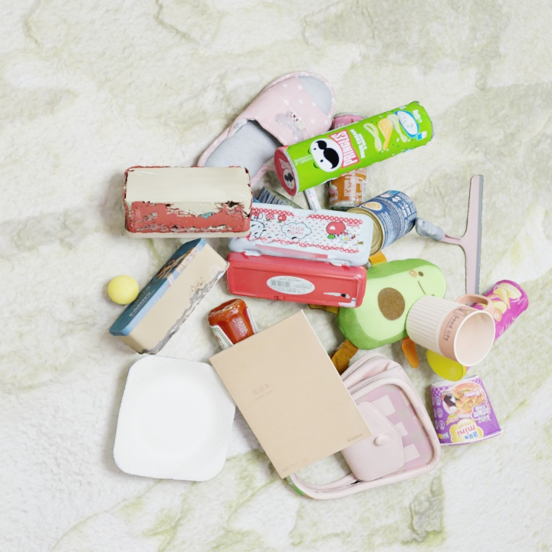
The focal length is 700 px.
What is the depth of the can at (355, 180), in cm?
109.8
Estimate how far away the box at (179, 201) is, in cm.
93.7
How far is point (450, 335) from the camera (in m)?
1.01
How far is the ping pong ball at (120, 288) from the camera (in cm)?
94.9
